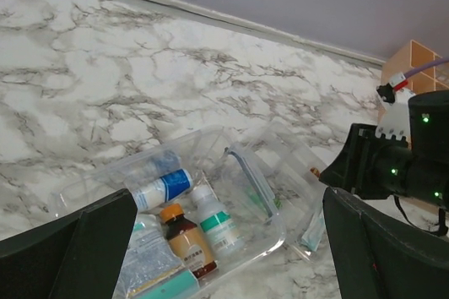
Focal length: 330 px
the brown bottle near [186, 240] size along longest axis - 97 millimetres.
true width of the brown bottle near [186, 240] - 42 millimetres.
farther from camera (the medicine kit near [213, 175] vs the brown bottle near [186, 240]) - The medicine kit.
